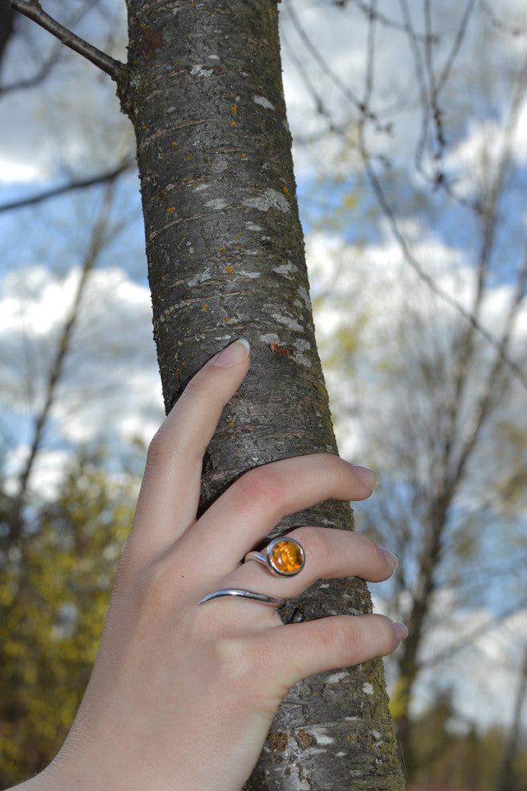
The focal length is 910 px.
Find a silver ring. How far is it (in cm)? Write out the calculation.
Position in the image: (244, 596)
Edge pixels: (204, 596), (284, 600)
Span in the image = sqrt((284 - 204)^2 + (600 - 596)^2) = 80 px
Real span ≈ 2.1 cm
Depth = focal length * real span / span in the image = 910 * 2.1 / 80 = 23.9 cm
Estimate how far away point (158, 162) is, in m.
0.306
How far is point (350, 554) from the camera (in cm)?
25.9
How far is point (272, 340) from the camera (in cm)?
28.5
